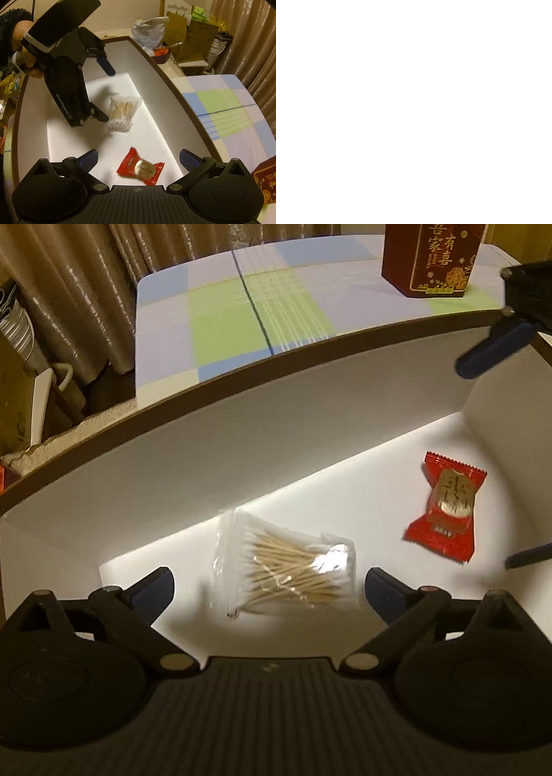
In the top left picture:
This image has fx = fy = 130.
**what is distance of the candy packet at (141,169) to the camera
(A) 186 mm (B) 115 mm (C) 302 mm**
(A) 186 mm

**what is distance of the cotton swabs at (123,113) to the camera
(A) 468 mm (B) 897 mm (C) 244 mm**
(C) 244 mm

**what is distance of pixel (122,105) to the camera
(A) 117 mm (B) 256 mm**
(B) 256 mm

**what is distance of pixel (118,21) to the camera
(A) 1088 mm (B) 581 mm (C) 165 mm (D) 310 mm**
(A) 1088 mm

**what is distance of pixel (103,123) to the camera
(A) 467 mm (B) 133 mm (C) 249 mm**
(C) 249 mm

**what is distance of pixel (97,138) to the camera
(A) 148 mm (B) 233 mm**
(B) 233 mm

